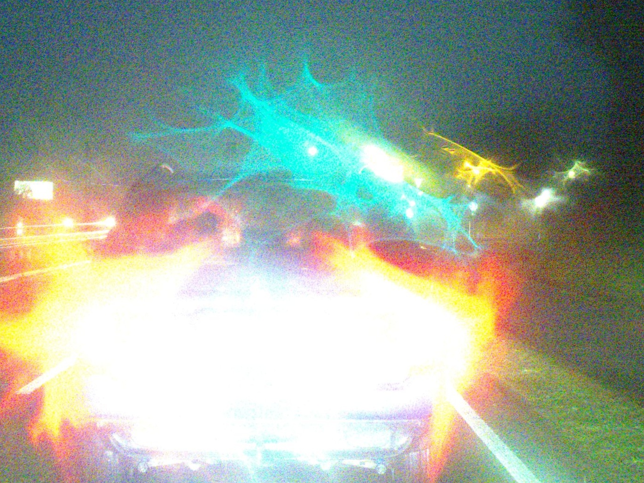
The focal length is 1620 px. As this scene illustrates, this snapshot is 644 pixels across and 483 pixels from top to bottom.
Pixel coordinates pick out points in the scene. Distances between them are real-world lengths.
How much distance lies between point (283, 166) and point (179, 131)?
20.2 inches

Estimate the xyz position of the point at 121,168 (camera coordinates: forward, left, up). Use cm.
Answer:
(729, 91, 33)

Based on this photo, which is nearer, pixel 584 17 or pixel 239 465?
pixel 239 465

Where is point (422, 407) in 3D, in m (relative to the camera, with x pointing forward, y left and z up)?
(7.29, -0.45, -0.74)

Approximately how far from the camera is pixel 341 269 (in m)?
7.32

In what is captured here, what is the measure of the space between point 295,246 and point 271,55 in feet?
2.82

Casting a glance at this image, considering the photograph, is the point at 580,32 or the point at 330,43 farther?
the point at 580,32

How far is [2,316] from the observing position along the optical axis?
7279 mm

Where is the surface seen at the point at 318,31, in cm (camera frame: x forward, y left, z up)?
(705, 1, 91)

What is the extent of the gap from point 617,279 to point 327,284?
88.4ft

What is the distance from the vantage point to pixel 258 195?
7.51 meters

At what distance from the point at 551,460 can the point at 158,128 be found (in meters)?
3.78

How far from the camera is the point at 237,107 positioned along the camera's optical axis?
724 centimetres

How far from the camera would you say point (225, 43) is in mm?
7376

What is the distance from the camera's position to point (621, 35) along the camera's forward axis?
39068 millimetres

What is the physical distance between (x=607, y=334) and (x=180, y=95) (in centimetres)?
1309

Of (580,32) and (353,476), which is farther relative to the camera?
(580,32)

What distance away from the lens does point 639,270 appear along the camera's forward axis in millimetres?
33057

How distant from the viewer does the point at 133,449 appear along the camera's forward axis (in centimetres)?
733

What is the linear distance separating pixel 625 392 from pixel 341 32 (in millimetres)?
6007

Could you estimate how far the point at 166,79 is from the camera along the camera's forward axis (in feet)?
24.0
